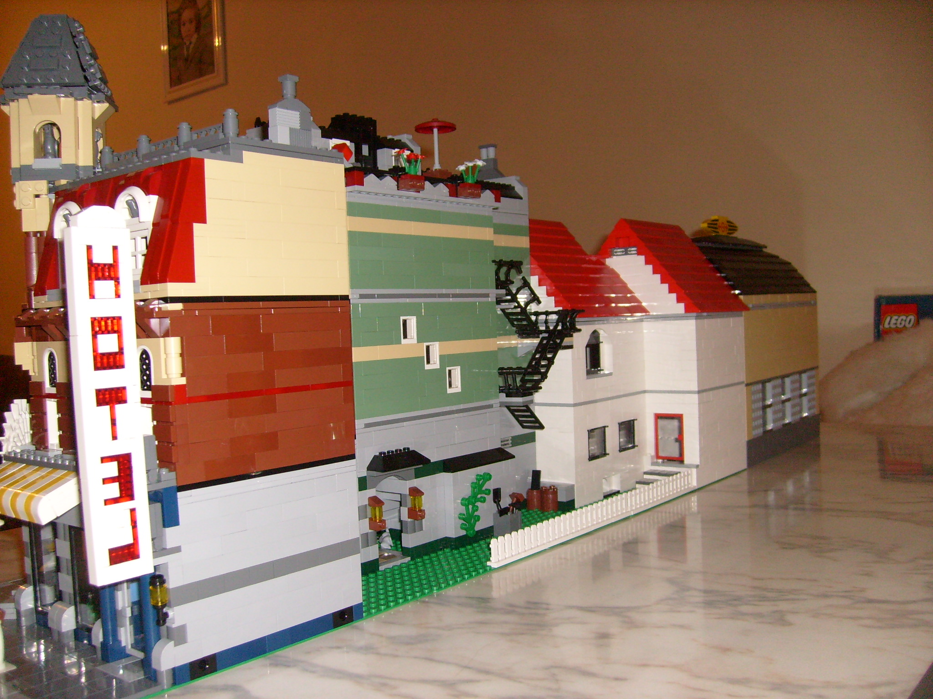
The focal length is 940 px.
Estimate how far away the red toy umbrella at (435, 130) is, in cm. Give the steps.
Edges: (418, 124), (440, 169)
True size ≈ 3.9 cm
Size in the image = √((440 − 418)² + (169 − 124)²) = 50 px
Depth = focal length × true size / size in the image = 940 × 3.9 / 50 = 73.3 cm
